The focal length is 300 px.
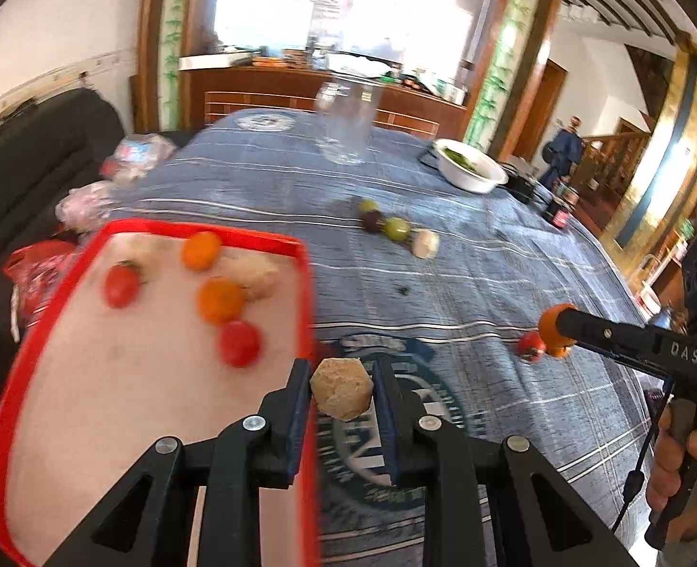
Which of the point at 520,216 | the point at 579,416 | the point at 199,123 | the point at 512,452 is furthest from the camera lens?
the point at 199,123

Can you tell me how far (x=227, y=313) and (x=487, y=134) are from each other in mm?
1502

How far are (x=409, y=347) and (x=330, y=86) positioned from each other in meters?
0.374

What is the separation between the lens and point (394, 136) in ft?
2.112

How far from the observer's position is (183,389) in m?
0.160

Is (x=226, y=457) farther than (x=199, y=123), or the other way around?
(x=199, y=123)

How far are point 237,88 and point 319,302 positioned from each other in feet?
3.731

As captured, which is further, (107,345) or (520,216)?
(520,216)

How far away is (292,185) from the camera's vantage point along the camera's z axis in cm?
35.4

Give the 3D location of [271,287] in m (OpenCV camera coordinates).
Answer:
(-0.061, 0.003, 0.230)

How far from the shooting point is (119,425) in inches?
4.95

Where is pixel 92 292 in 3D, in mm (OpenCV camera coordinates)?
(-214, 6, 179)

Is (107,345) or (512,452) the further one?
(107,345)

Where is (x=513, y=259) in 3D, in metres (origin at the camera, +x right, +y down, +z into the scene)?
(0.230, -0.035, 0.367)

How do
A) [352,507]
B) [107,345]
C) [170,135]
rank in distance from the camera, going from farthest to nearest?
[170,135] > [107,345] > [352,507]

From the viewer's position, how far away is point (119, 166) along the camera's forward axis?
68.7cm

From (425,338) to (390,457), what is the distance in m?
0.181

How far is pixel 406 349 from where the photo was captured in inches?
9.14

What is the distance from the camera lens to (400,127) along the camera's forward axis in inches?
42.61

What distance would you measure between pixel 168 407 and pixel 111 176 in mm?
955

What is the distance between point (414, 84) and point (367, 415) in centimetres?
128.1

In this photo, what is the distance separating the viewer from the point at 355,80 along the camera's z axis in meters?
0.381

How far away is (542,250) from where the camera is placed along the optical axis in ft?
1.389
